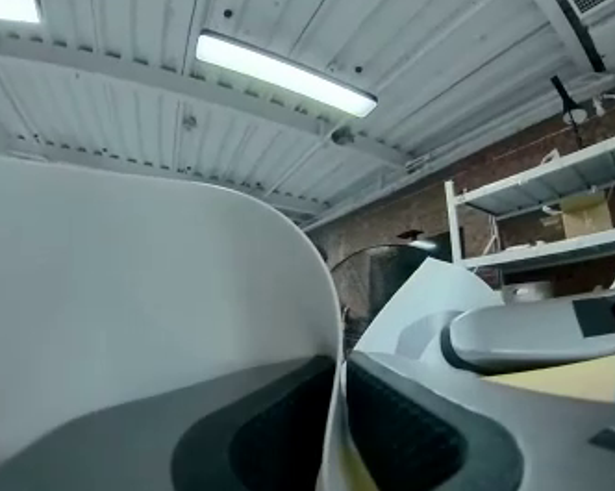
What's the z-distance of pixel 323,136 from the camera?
261.5 cm
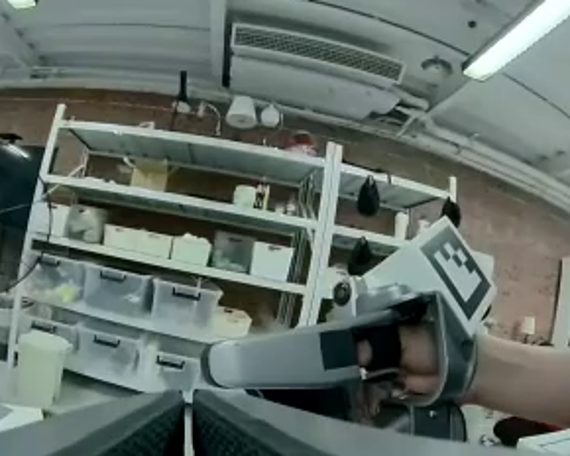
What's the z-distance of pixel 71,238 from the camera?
163.6 cm
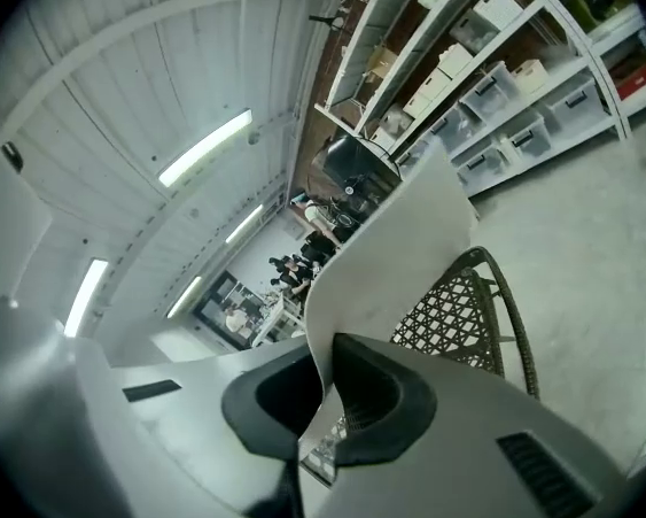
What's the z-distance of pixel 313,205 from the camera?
197.9 cm
